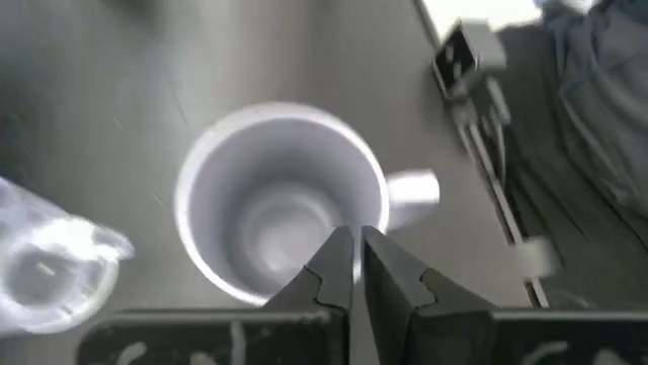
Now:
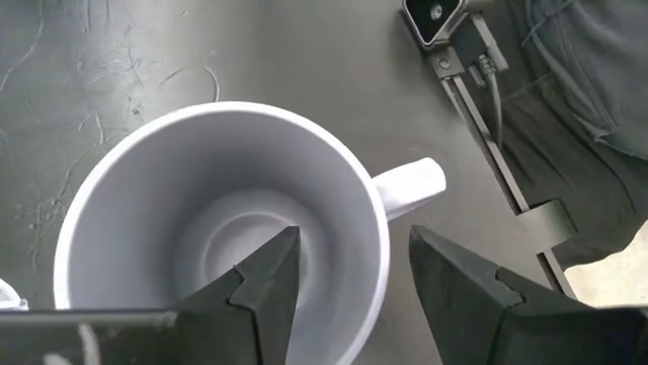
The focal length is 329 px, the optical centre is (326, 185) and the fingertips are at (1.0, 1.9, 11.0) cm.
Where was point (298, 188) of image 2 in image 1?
[327, 184]
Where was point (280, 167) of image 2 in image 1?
[317, 170]
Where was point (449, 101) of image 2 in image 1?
[462, 146]
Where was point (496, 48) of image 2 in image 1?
[503, 105]
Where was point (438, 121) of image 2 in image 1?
[453, 160]
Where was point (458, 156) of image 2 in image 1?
[465, 189]
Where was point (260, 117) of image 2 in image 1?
[309, 125]
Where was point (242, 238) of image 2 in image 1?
[277, 225]
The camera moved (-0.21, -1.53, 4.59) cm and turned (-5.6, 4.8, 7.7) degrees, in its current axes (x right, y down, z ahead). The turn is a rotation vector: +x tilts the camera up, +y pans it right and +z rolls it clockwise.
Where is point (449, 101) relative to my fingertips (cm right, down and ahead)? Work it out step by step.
Match in image 1: (462, 146)
Lens distortion: small
Without the rotation = (462, 146) rotated by (5.6, -4.8, -7.7) degrees = (425, 99)
Parallax in x = 425 - 449 = -24 px
Pixels from centre = 425 - 326 = 99 px
Depth = (focal length × move right - pixels from centre × move ahead) / parallax = (329 × (-0.21) - 99 × 4.59) / (-24) = (-69.09 - 454.41) / (-24) = -523.5 / (-24) = 21.8 cm
Right of the camera = (x - centre x) × depth / focal length = (449 - 326) × 21.8 / 329 = 8.2 cm
Down from the camera = (y - centre y) × depth / focal length = (101 - 185) × 21.8 / 329 = -5.6 cm
Offset = (right, down, depth) - fingertips = (8.2, -5.6, 21.8) - (1.0, 1.9, 11.0) = (7.2, -7.5, 10.8) cm
Is that point where the fingertips would close? no
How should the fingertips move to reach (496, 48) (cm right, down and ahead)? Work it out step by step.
Match in image 1: (503, 105)
Lens distortion: small
Without the rotation = (503, 105) rotated by (5.6, -4.8, -7.7) degrees = (460, 53)
Parallax in x = 460 - 496 = -36 px
Pixels from centre = 460 - 326 = 134 px
Depth = (focal length × move right - pixels from centre × move ahead) / parallax = (329 × (-0.21) - 134 × 4.59) / (-36) = (-69.09 - 615.06) / (-36) = -684.15 / (-36) = 19.0 cm
Right of the camera = (x - centre x) × depth / focal length = (496 - 326) × 19.0 / 329 = 9.8 cm
Down from the camera = (y - centre y) × depth / focal length = (48 - 185) × 19.0 / 329 = -7.9 cm
Offset = (right, down, depth) - fingertips = (9.8, -7.9, 19.0) - (1.0, 1.9, 11.0) = (8.8, -9.8, 8.0) cm
Is that point where the fingertips would close? no
